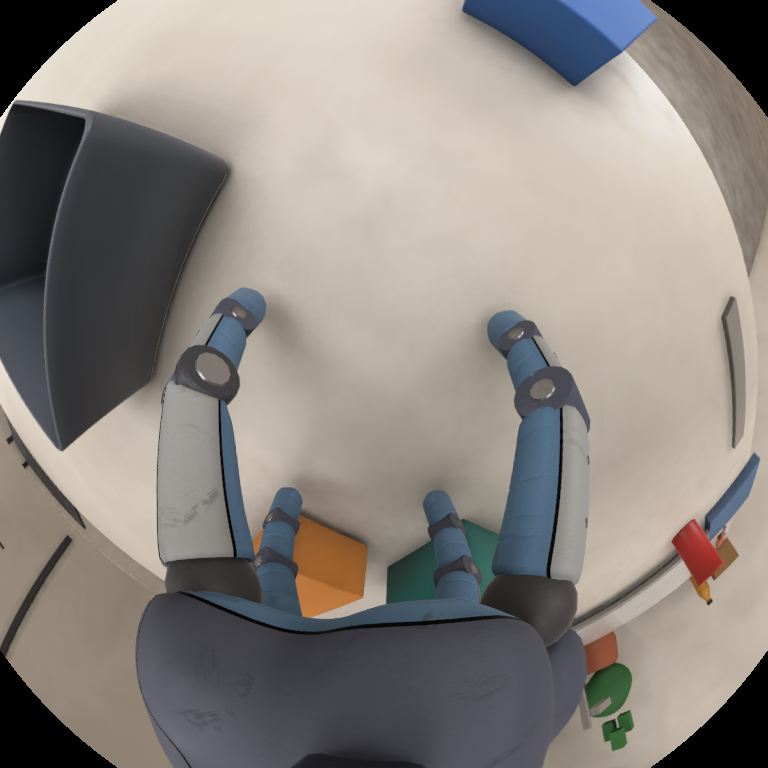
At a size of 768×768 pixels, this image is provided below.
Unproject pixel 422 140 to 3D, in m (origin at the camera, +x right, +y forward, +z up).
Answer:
(0.018, 0.096, 0.114)

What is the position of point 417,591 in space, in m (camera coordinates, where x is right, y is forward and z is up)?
(0.026, 0.178, -0.162)

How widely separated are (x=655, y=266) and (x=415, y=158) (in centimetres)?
16.1

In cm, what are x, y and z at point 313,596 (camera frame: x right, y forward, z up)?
(-5.4, 16.7, -16.2)

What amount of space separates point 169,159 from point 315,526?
9.35 inches

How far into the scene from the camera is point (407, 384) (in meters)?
0.150

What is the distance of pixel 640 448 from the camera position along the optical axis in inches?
6.59

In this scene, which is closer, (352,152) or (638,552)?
(352,152)

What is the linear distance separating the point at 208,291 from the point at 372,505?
0.177 m

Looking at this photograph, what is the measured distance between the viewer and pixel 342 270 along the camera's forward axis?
0.126 meters

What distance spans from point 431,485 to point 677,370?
8.68 inches

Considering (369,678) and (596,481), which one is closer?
(369,678)

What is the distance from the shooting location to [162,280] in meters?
0.110

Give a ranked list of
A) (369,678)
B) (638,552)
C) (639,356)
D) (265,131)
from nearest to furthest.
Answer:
(369,678)
(265,131)
(639,356)
(638,552)

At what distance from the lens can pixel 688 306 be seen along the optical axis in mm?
114

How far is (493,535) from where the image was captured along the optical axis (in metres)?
0.199

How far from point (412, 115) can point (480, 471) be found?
21.1cm

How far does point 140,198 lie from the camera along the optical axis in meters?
0.062

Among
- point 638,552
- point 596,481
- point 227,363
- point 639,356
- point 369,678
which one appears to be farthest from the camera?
point 638,552

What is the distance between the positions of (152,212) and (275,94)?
0.089 m

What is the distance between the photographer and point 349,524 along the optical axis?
203 millimetres

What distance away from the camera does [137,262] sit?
83 millimetres

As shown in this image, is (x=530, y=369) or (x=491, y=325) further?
(x=491, y=325)
